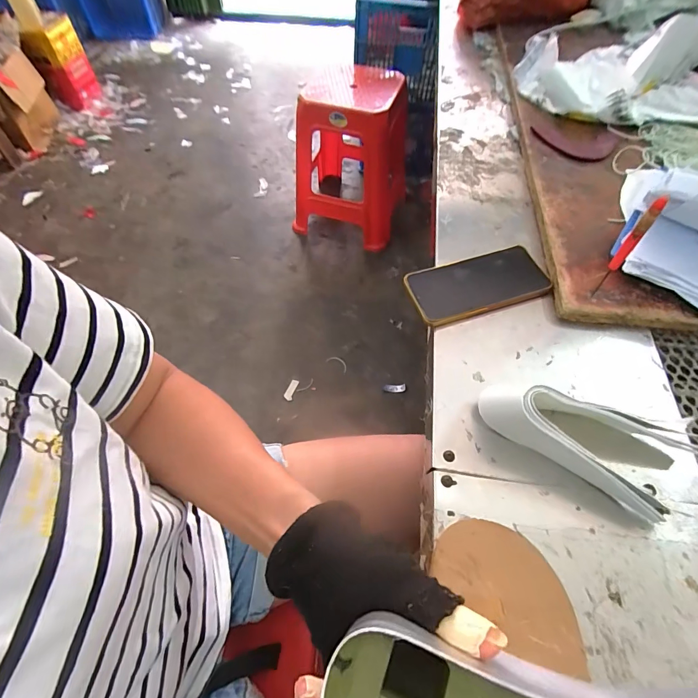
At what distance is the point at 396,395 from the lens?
1159 mm

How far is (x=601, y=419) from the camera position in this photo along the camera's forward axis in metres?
0.352

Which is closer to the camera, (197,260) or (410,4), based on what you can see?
(410,4)

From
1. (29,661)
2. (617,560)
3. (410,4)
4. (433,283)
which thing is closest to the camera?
(29,661)

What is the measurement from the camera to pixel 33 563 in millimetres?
151

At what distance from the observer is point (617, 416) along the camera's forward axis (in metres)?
0.311

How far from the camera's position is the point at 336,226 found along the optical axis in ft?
4.940

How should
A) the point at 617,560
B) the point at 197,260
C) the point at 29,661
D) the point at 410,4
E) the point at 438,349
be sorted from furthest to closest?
the point at 197,260 > the point at 410,4 > the point at 438,349 > the point at 617,560 > the point at 29,661

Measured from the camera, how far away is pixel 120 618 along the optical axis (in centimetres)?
18.6

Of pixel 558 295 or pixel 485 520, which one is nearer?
pixel 485 520

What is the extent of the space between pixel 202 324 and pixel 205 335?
50mm

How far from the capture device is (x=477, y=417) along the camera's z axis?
1.181 ft

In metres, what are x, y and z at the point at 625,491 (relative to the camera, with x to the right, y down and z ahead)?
(0.223, 0.115, 0.300)

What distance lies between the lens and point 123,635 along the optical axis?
192 millimetres

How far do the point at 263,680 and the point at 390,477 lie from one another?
0.257 metres

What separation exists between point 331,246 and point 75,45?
1757 mm

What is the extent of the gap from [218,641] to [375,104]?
129.9cm

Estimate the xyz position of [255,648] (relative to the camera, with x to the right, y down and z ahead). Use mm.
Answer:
(-106, 339, 423)

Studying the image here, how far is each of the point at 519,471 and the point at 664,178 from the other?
1.474 feet

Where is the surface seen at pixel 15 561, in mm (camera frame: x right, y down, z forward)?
(-132, 84, 147)

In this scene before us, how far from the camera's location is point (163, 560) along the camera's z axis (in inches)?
9.39

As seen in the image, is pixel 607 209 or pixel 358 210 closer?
pixel 607 209

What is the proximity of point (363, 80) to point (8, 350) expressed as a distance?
1.317m
